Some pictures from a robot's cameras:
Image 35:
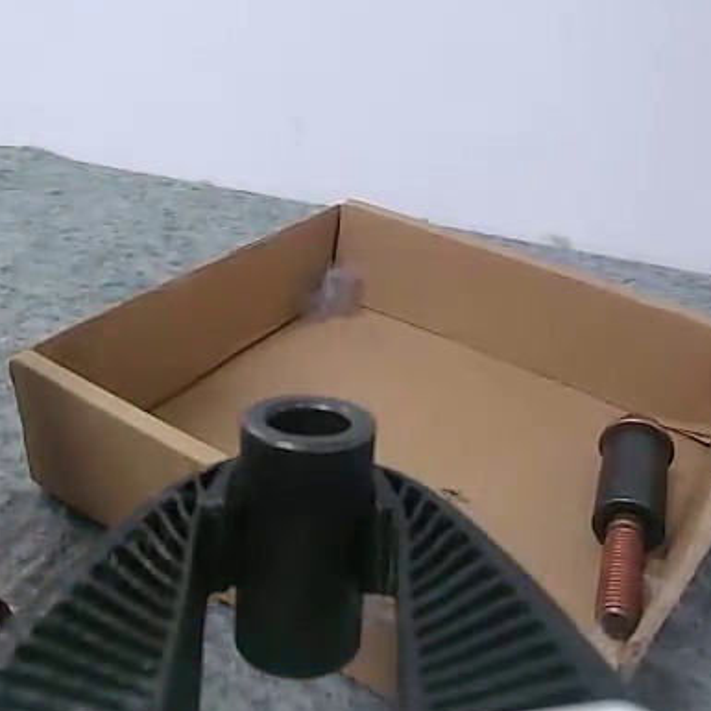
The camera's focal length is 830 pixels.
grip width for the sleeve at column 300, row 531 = 2 centimetres
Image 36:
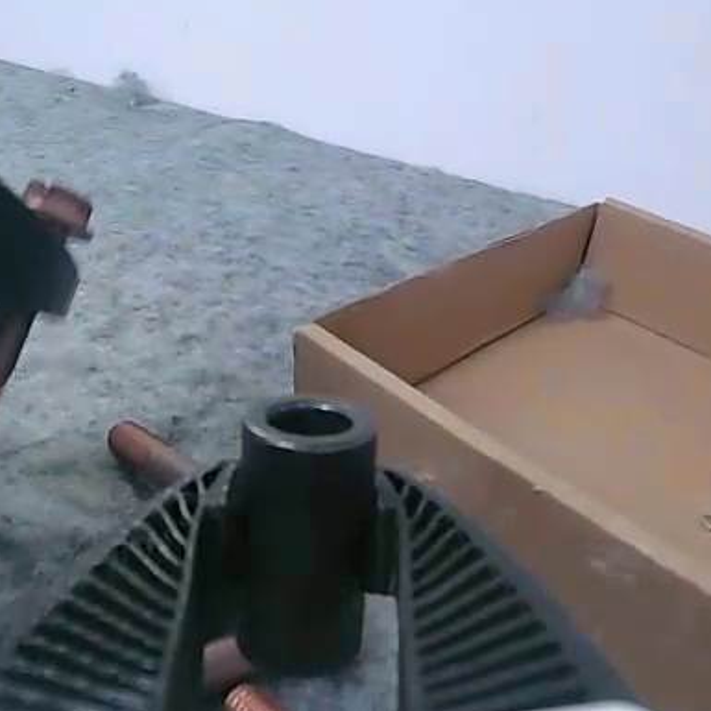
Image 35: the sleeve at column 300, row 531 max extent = 4 centimetres
